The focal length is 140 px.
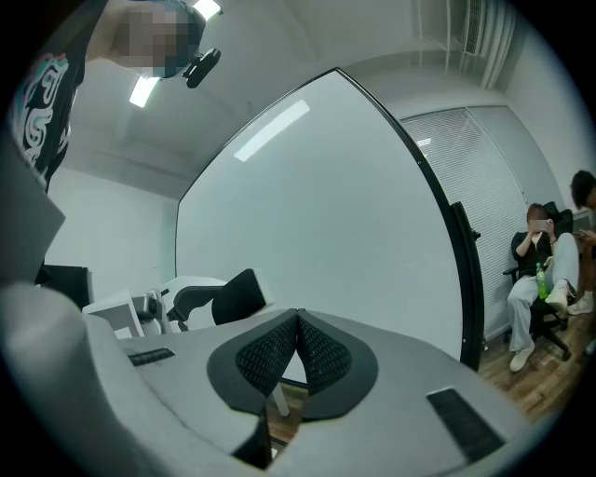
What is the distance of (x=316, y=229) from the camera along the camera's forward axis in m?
0.270

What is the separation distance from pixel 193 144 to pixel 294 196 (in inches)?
109.15

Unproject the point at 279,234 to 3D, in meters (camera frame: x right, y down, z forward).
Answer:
(-0.041, -0.007, 0.312)

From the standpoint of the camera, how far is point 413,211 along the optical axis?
0.188m

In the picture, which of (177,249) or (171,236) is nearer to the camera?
(177,249)

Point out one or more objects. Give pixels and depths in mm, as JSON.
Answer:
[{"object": "whiteboard", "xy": [317, 205], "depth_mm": 275}, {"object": "eraser", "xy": [237, 293], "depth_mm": 157}]

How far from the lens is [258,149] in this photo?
1.325 feet

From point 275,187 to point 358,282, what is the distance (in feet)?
0.931

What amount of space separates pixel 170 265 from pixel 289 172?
2095 millimetres

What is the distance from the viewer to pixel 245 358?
52 mm

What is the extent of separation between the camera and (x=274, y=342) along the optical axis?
71 mm

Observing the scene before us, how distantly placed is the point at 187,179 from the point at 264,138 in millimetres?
2528

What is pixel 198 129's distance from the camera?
1628 mm

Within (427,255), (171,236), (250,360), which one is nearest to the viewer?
(250,360)

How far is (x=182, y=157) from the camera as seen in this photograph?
6.333ft

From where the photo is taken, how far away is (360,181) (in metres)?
0.237

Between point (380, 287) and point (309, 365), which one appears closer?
point (309, 365)

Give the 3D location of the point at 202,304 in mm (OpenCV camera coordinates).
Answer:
(-150, 105, 184)
